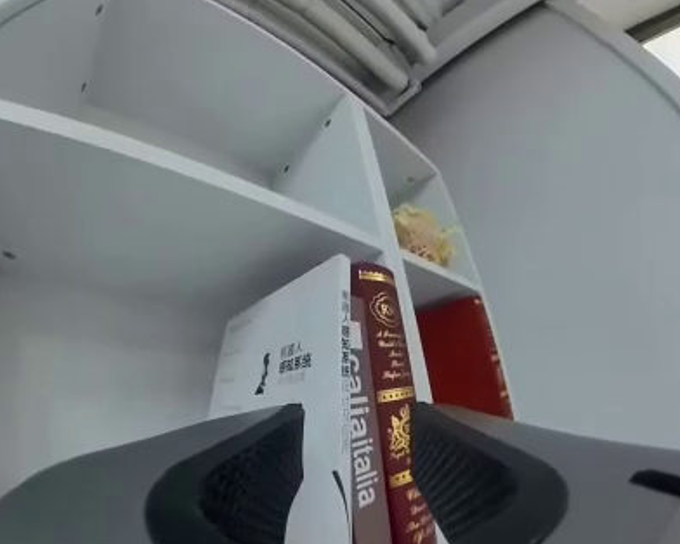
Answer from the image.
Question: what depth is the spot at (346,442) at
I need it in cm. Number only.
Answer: 11.6

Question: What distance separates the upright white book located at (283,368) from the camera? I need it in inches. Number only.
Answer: 5.8

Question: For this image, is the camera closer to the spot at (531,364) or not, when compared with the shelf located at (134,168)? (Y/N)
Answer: N

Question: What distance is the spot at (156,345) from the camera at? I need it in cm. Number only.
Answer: 27.3

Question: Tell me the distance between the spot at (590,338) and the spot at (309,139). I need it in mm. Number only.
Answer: 826

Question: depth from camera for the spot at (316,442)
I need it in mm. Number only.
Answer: 126

